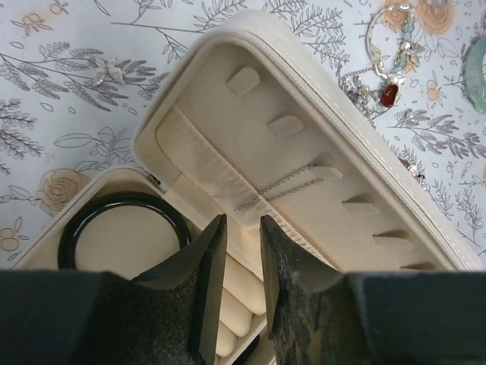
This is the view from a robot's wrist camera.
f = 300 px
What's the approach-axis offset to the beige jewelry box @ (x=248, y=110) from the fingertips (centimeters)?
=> 1.6 cm.
